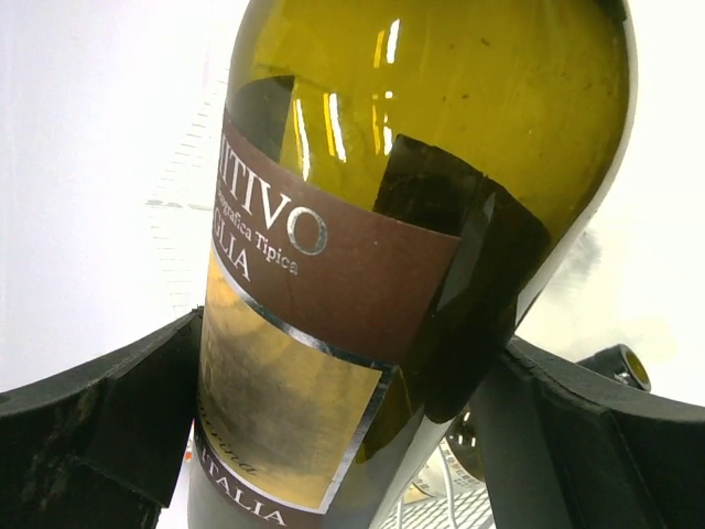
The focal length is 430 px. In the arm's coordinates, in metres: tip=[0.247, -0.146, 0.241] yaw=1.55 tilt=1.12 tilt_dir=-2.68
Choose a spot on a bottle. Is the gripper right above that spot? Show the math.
Bottle: pixel (422, 151)
Going straight down, the gripper lands at: (559, 305)
Gap right in the picture: about 0.072 m, after correcting for the viewing angle (in raw pixels, the point is left of the landing spot)
Gap up in the picture: about 0.032 m
Picture right, in the arm's axes = (cos(yaw), sin(yaw)) = (cos(1.55), sin(1.55)) = (0.021, 1.000)
Picture up, in the arm's axes = (-sin(yaw), cos(yaw)) = (-1.000, 0.021)
Move = gap right * picture right + gap up * picture up = 0.072 * (0.021, 1.000) + 0.032 * (-1.000, 0.021) = (-0.030, 0.073) m
New position = tip + move = (0.247, -0.146) + (-0.030, 0.073) = (0.217, -0.073) m
Distance to move = sqrt((-0.030)^2 + 0.073^2) = 0.079 m
Lined up (within 0.02 m)? 0.079 >= 0.02, so no
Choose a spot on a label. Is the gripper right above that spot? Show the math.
Label: pixel (324, 283)
Going straight down, the gripper lands at: (559, 305)
Gap right in the picture: about 0.052 m, after correcting for the viewing angle (in raw pixels, the point is left of the landing spot)
Gap up in the picture: about 0.012 m
Picture right, in the arm's axes = (cos(yaw), sin(yaw)) = (cos(1.55), sin(1.55)) = (0.021, 1.000)
Picture up, in the arm's axes = (-sin(yaw), cos(yaw)) = (-1.000, 0.021)
Move = gap right * picture right + gap up * picture up = 0.052 * (0.021, 1.000) + 0.012 * (-1.000, 0.021) = (-0.011, 0.052) m
New position = tip + move = (0.247, -0.146) + (-0.011, 0.052) = (0.236, -0.094) m
Distance to move = sqrt((-0.011)^2 + 0.052^2) = 0.053 m
Lined up (within 0.02 m)? 0.053 >= 0.02, so no
